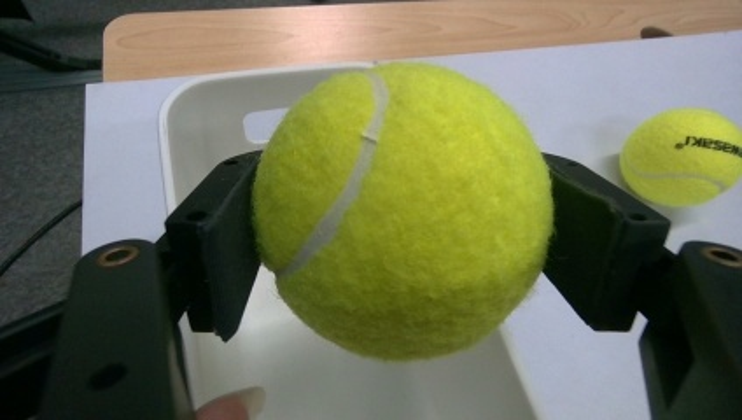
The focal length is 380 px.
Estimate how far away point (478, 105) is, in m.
0.06
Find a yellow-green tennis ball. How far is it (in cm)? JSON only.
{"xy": [681, 153], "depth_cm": 23.5}
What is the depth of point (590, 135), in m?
0.30
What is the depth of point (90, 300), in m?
0.06
